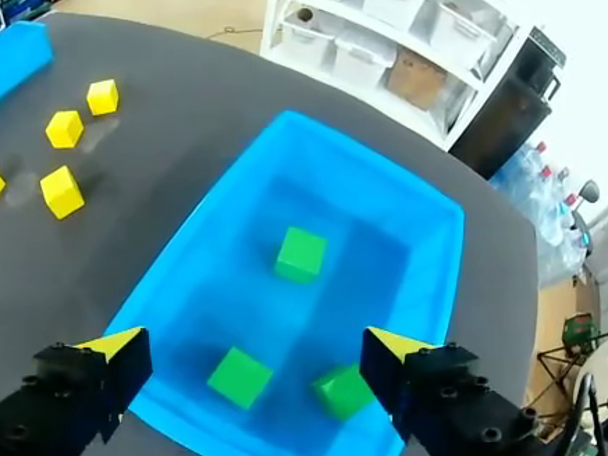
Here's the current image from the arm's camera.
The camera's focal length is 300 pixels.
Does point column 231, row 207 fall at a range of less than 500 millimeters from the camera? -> Yep.
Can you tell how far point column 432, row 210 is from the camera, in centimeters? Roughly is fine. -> 23
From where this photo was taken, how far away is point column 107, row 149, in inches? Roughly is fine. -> 10
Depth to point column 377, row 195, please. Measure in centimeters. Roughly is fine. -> 24
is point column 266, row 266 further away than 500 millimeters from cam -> Nope.
